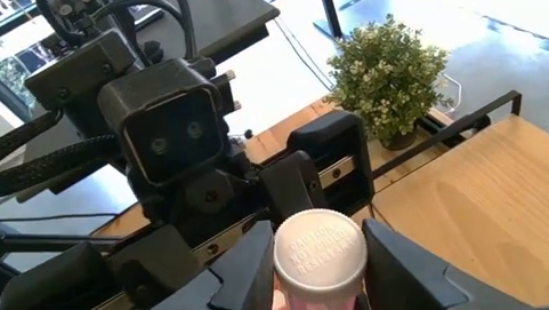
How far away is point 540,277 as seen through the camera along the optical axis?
29.1 centimetres

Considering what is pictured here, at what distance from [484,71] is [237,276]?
2.180 meters

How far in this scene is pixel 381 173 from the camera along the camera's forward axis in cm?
43.3

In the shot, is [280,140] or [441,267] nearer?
[441,267]

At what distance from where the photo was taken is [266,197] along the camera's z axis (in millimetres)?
170

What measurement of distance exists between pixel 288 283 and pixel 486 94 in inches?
79.26

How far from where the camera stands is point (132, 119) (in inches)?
5.84

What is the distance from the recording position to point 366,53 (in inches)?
20.38

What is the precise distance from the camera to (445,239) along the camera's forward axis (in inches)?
13.57

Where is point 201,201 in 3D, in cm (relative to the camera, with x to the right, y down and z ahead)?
(-3.2, 2.1, 16.3)

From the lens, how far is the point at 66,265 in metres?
0.159

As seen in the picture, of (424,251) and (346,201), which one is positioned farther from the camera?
(346,201)

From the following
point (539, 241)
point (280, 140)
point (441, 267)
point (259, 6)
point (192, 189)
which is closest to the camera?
point (441, 267)

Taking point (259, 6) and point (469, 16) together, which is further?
point (469, 16)

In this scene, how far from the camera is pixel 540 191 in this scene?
343 mm

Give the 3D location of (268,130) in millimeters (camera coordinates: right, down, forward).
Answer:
(-11, -51, 803)

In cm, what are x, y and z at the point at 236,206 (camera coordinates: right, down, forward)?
(-1.7, 2.4, 17.2)

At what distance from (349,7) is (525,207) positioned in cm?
287.1

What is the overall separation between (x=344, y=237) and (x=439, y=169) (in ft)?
1.137

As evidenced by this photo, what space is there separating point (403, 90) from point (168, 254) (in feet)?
1.450

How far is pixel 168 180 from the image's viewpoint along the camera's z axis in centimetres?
16.2

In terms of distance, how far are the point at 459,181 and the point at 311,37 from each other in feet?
8.191

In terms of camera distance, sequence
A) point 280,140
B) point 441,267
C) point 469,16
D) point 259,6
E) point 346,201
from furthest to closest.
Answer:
1. point 469,16
2. point 259,6
3. point 280,140
4. point 346,201
5. point 441,267
